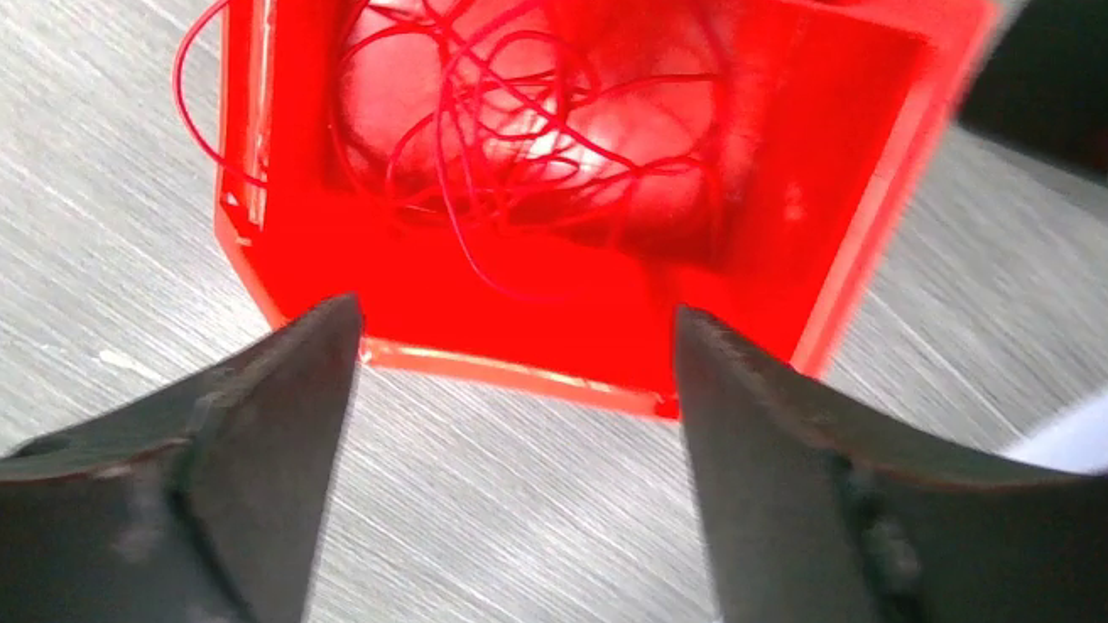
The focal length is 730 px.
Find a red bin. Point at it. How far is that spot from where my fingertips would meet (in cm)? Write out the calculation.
Where the fingertips would meet: pixel (512, 318), depth ≈ 14.9 cm
Red bin: pixel (838, 46), depth ≈ 19.9 cm
Ahead = object depth − fingertip depth = 19.9 − 14.9 = 5.0 cm
Right of the fingertips ≈ 8.8 cm
Down from the fingertips ≈ -6.9 cm
Straight-line distance = √(ahead² + right² + down²) = √(5.0² + 8.8² + (-6.9)²) = 12.2 cm
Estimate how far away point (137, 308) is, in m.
0.287
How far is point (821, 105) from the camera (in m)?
0.203
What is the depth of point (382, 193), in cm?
25.6
